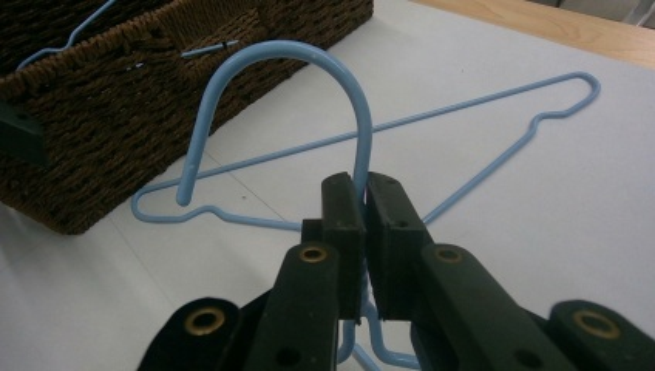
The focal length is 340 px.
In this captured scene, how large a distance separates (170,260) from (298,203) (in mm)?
100

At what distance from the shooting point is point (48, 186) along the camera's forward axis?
228mm

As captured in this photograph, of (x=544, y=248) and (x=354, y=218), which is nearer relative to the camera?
(x=354, y=218)

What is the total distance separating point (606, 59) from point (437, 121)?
0.542ft

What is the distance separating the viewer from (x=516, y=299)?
19.3cm

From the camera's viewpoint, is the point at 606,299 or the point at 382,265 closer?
the point at 382,265

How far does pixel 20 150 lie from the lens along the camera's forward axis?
154 millimetres

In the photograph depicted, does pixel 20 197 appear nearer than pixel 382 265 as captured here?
No

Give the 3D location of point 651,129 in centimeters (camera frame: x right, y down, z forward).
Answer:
(24.0, -4.1, 24.7)

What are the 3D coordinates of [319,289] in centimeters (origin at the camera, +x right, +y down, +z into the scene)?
(-0.1, 1.9, 5.9)

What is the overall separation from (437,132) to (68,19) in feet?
1.402

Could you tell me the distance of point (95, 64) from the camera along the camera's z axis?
0.676 ft

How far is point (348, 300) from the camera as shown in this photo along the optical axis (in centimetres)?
7.6

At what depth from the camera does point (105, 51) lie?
8.13 inches

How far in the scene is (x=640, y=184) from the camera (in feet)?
0.732

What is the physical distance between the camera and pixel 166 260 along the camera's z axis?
9.39 inches

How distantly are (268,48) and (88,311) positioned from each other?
0.723 ft

